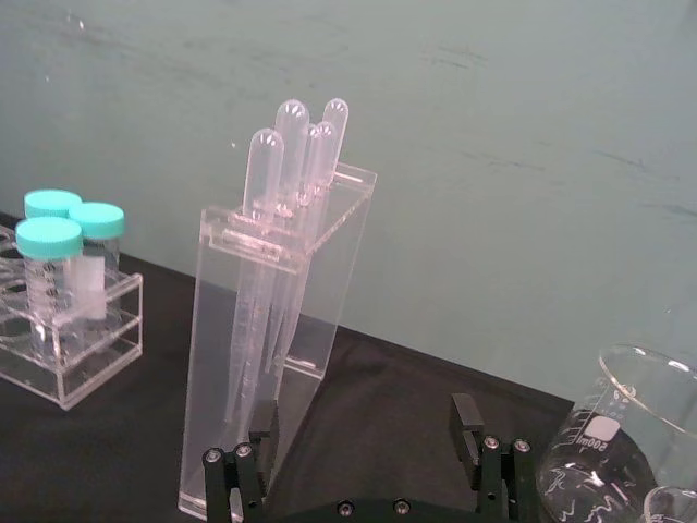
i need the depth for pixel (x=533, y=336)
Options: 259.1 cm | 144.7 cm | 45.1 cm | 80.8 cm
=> 80.8 cm
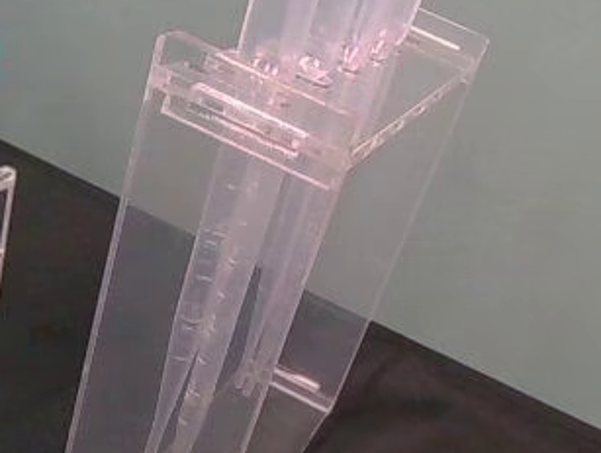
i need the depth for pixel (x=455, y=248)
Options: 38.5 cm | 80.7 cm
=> 80.7 cm
